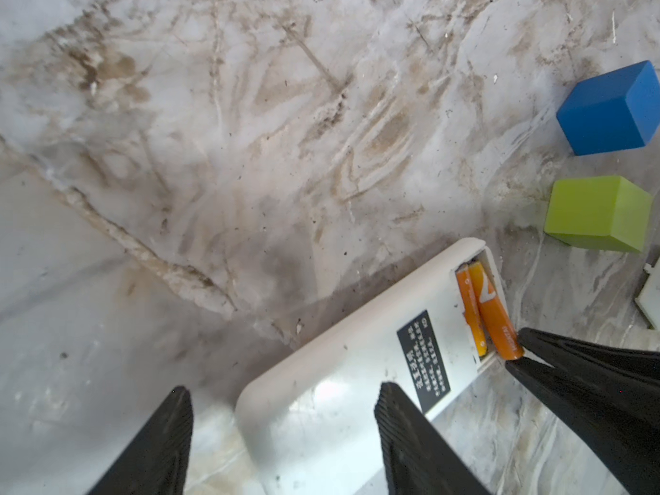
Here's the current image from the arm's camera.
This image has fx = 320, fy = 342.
### If the image were rotated 180 degrees, which side would the green cube @ (599,207) be on, right or left?
left

### Answer true or false: in the wrist camera view, the gripper is to the right of the green cube @ (599,207).
false

